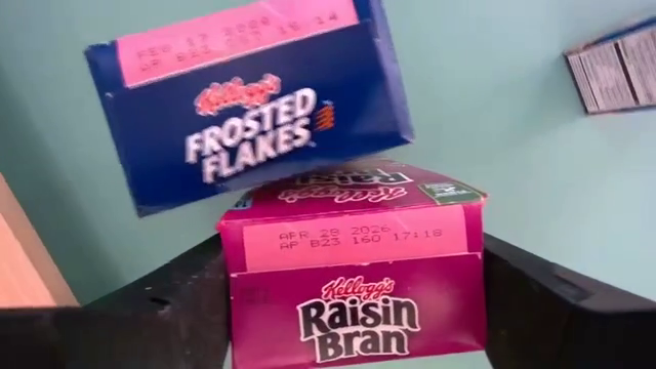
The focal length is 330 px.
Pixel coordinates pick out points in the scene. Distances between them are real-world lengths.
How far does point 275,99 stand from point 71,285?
0.217m

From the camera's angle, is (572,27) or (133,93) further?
(572,27)

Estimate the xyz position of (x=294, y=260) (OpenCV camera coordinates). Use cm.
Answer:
(-0.8, 1.8, 8.0)

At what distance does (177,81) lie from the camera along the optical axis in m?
0.082

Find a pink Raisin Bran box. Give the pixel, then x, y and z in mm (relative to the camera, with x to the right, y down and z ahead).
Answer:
[358, 272], at (7, 21, 80)

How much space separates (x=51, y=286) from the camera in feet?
0.548

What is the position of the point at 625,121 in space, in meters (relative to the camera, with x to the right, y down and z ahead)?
(0.192, -0.041, 0.214)

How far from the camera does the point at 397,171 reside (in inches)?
5.11

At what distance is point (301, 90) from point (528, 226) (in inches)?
7.90

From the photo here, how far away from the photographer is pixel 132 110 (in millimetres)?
82

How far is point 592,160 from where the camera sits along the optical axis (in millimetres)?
216

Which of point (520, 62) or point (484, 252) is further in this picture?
point (520, 62)

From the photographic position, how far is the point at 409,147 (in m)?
0.212

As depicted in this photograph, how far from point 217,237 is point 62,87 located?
0.631 ft

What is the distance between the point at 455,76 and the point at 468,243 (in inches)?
6.23

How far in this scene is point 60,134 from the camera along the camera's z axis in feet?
0.677

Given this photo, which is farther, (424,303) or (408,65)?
(408,65)

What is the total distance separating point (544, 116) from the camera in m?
0.212
